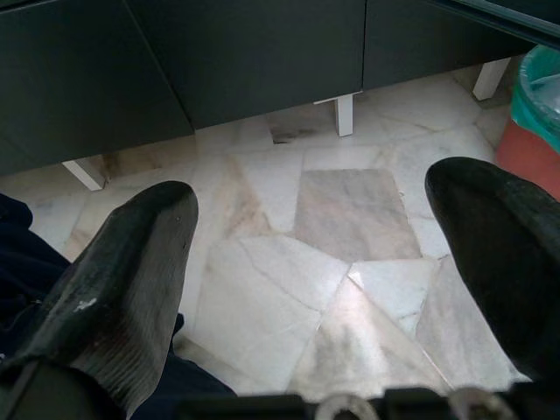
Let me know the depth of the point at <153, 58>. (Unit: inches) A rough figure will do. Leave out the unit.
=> 24
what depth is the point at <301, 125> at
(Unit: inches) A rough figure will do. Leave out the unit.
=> 39
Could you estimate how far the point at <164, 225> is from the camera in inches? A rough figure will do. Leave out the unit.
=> 3
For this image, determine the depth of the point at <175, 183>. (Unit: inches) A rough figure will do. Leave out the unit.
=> 4
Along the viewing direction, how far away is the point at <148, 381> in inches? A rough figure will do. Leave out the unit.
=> 3
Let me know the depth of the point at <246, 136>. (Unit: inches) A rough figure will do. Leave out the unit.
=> 40
